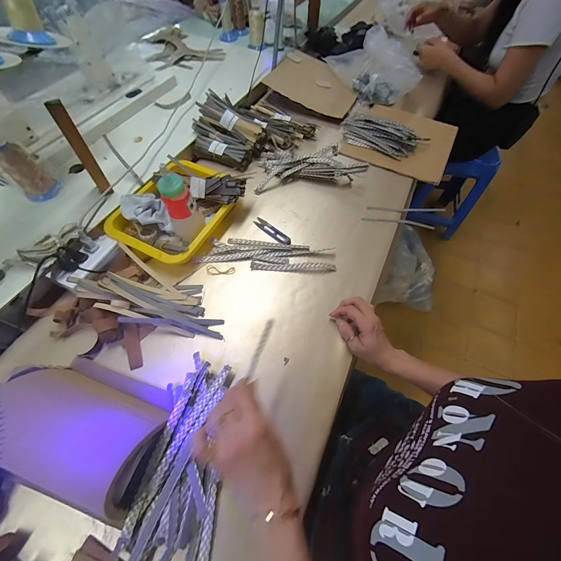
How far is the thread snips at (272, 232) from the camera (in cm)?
58.4
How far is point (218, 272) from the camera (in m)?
0.53
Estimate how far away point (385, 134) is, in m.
0.71
